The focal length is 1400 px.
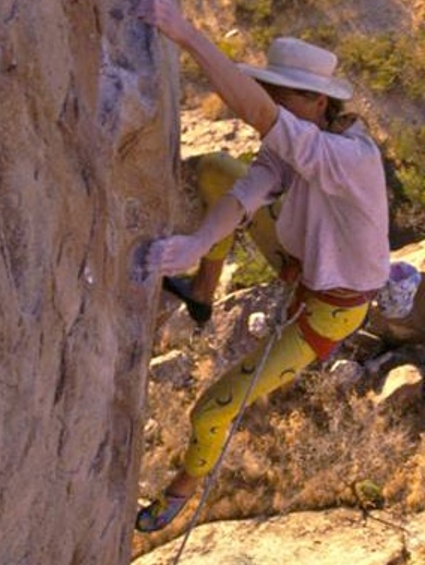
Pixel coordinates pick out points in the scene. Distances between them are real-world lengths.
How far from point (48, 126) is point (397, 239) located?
913 cm

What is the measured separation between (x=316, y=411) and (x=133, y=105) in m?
7.56

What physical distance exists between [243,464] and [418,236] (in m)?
2.93

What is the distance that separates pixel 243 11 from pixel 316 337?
30.6 feet

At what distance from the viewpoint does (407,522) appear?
33.7 ft

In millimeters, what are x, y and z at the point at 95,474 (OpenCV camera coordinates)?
(-352, 576, 4214)

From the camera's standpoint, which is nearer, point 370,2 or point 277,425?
point 277,425

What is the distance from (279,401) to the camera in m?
11.5

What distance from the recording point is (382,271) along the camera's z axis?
507cm

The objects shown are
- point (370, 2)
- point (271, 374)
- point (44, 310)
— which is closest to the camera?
point (44, 310)

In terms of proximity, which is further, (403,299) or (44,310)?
(403,299)

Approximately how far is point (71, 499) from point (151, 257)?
816 millimetres

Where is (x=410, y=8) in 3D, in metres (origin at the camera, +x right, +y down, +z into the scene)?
(1.98, -2.74, 13.86)

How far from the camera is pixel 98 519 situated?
4.35 m

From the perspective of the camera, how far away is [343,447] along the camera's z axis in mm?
10830

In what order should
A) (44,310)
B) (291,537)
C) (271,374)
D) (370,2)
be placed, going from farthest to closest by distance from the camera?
(370,2), (291,537), (271,374), (44,310)

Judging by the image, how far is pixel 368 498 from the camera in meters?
10.5

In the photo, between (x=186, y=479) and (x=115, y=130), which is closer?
(x=115, y=130)

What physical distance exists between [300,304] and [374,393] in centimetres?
627

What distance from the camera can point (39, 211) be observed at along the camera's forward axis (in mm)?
3420

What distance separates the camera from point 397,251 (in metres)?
12.2

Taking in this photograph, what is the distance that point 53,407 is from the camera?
12.1ft

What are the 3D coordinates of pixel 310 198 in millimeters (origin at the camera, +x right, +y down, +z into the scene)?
(339, -292, 4819)
